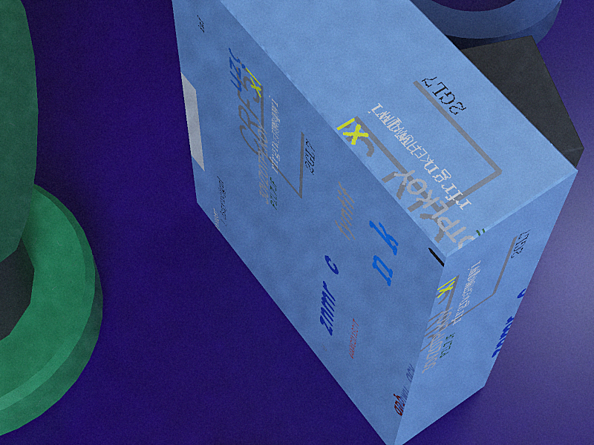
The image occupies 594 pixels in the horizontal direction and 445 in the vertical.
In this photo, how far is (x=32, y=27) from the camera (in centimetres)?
64.3

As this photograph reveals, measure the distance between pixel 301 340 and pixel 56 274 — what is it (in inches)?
4.78

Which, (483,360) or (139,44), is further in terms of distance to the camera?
(139,44)

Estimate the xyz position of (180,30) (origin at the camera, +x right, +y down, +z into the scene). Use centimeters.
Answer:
(-4.7, -7.9, 45.9)

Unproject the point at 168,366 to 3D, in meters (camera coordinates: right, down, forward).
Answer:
(-0.062, 0.069, 0.542)

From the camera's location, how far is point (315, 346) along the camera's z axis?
538mm

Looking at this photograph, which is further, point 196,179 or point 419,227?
point 196,179

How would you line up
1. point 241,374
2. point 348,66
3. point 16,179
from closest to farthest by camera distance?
point 348,66
point 16,179
point 241,374

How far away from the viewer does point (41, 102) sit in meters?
0.617

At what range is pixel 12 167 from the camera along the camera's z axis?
41.5cm

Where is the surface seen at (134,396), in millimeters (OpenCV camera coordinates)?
(-77, 83, 534)

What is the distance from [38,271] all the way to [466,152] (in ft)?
0.789

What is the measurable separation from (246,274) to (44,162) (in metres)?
0.127

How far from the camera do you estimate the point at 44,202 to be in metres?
0.546

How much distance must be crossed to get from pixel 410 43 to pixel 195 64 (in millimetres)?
109

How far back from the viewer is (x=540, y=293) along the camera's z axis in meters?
0.564

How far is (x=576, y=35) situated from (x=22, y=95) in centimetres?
34.8

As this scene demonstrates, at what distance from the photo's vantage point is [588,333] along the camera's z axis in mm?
554

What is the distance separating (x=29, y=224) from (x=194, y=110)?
0.104 meters

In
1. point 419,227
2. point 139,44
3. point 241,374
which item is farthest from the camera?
point 139,44

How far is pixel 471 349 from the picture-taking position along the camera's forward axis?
466 millimetres

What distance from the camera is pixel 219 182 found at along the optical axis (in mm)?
530
